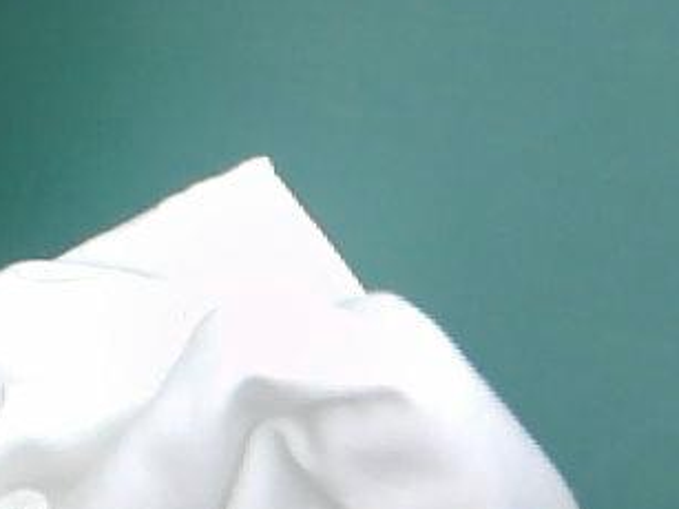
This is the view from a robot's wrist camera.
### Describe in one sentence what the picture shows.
A piece of white fabric with a pointed corner lies on a plain green surface.

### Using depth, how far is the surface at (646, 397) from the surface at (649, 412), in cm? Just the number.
0.3

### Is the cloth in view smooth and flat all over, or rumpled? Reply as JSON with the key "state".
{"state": "rumpled"}

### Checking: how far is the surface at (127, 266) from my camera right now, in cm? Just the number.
21.1

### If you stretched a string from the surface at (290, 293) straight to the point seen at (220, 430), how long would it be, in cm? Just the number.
5.3

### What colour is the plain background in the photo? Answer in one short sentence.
The background is a teal green.

